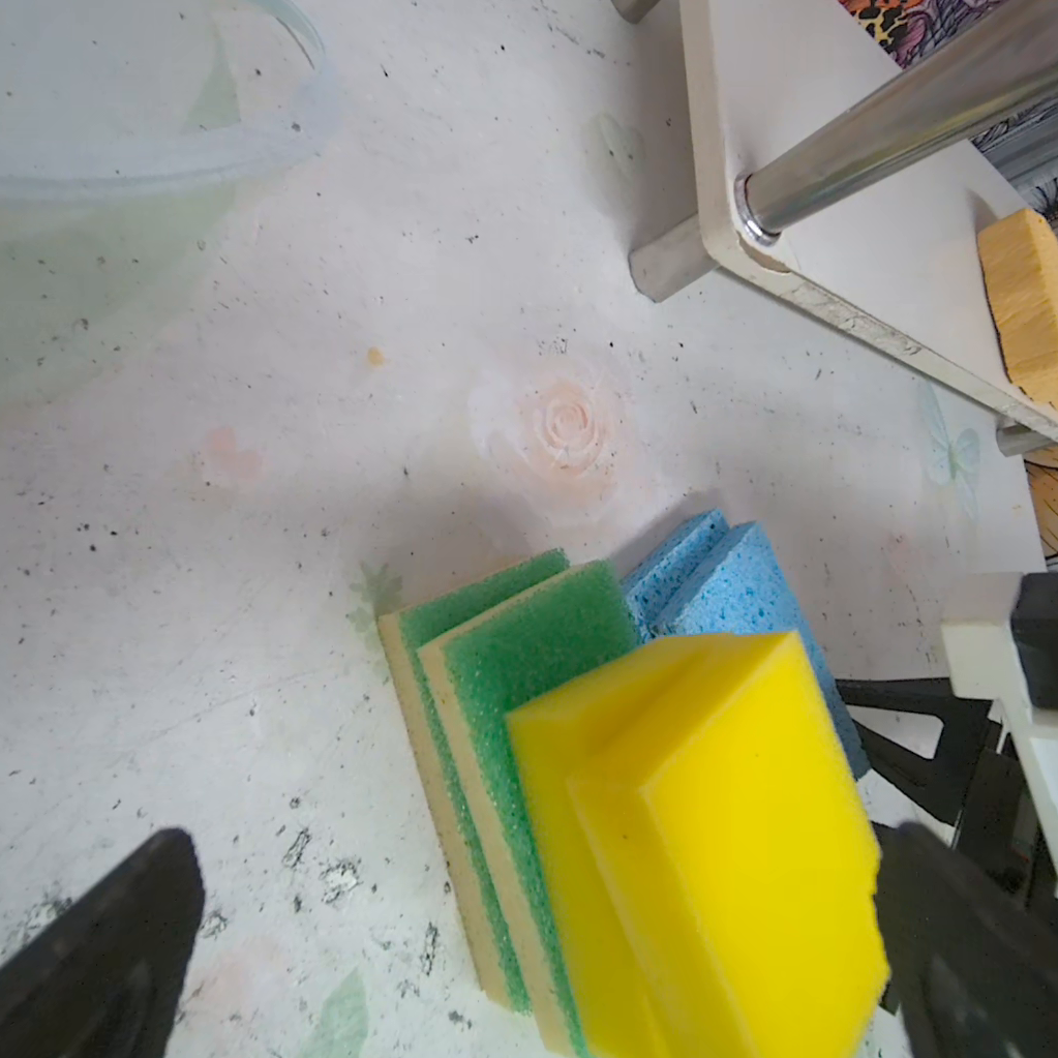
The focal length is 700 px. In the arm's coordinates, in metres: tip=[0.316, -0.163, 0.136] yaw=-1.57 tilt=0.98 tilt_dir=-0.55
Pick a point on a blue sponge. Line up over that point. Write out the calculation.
Blue sponge: pixel (737, 597)
Spot straight below the gripper: (249, 803)
Error right in the picture ~ 0.179 m
Error up in the picture ~ 0.064 m
Picture right, in the arm's axes = (cos(yaw), sin(yaw)) = (cos(-1.57), sin(-1.57)) = (0.001, -1.000)
Picture up, in the arm's axes = (-sin(yaw), cos(yaw)) = (1.000, 0.001)
Move = error right * picture right + error up * picture up = 0.179 * (0.001, -1.000) + 0.064 * (1.000, 0.001) = (0.064, -0.179) m
Target = tip + move = (0.316, -0.163) + (0.064, -0.179) = (0.380, -0.342) m
Length of the move = sqrt(0.064**2 + (-0.179)**2) = 0.190 m
Lined up already (within 0.02 m)? 0.190 >= 0.02, so no
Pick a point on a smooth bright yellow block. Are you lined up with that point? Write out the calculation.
Smooth bright yellow block: pixel (717, 795)
Spot straight below the gripper: (249, 803)
Error right in the picture ~ 0.070 m
Error up in the picture ~ 0.004 m
Picture right, in the arm's axes = (cos(yaw), sin(yaw)) = (cos(-1.57), sin(-1.57)) = (0.001, -1.000)
Picture up, in the arm's axes = (-sin(yaw), cos(yaw)) = (1.000, 0.001)
Move = error right * picture right + error up * picture up = 0.070 * (0.001, -1.000) + 0.004 * (1.000, 0.001) = (0.004, -0.070) m
Target = tip + move = (0.316, -0.163) + (0.004, -0.070) = (0.320, -0.233) m
Length of the move = sqrt(0.004**2 + (-0.070)**2) = 0.070 m
Lined up (within 0.02 m)? 0.070 >= 0.02, so no
